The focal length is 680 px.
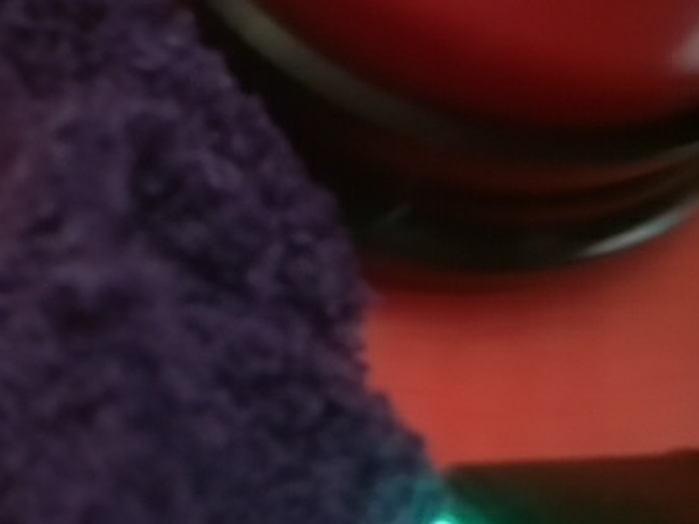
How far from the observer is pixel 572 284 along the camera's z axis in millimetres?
99

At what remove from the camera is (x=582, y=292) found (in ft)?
0.32

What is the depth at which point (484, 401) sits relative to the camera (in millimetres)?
91

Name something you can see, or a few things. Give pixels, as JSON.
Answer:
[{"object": "rag", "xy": [161, 442]}]

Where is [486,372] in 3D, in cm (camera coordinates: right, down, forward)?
(1.8, 1.5, 9.2)

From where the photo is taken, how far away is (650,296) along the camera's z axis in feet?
0.33

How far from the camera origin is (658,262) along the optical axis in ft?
0.34

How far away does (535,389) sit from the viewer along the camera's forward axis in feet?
0.30

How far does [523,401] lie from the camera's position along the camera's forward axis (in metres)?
0.09

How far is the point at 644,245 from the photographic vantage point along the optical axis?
10.2 centimetres

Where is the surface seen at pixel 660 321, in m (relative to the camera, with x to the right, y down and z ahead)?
(0.044, 0.008, 0.099)
